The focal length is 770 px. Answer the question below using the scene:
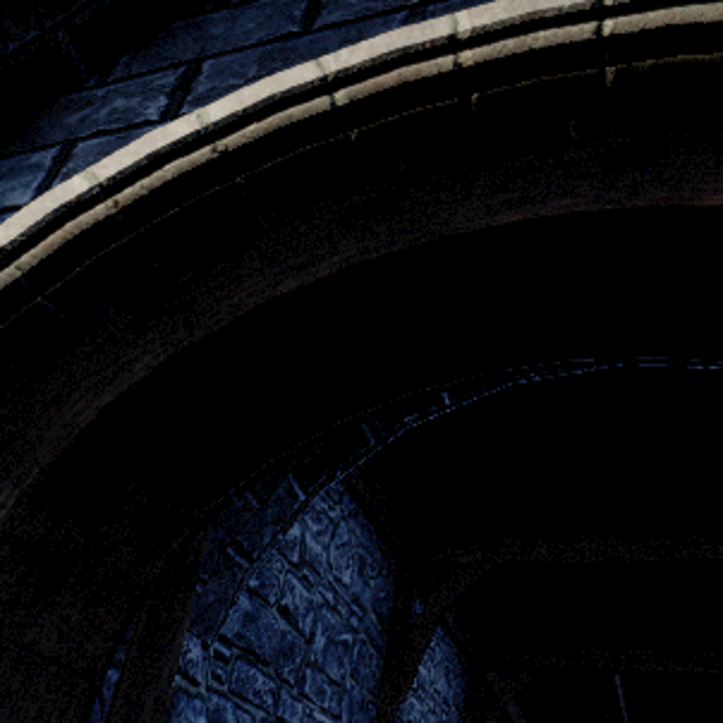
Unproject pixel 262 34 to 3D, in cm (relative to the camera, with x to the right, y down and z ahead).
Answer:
(-19, -63, 172)

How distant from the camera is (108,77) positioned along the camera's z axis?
1.84 meters

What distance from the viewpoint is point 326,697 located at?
215 inches

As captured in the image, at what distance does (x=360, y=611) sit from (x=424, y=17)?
17.9ft

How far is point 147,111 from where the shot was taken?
1683 mm

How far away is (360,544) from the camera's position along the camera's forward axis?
6.41 m

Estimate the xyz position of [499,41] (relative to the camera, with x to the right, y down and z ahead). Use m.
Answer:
(0.20, -0.44, 1.20)

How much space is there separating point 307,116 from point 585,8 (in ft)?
1.38

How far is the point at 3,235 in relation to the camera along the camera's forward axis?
4.19 feet

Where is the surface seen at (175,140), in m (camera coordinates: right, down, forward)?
(-0.28, -0.32, 1.28)

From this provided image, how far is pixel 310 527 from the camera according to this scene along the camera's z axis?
18.2 ft

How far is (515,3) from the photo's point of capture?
1.19 meters

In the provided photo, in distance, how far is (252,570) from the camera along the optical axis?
9.21ft

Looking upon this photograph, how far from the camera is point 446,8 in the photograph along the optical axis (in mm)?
1536

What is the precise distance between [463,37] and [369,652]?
5.96m
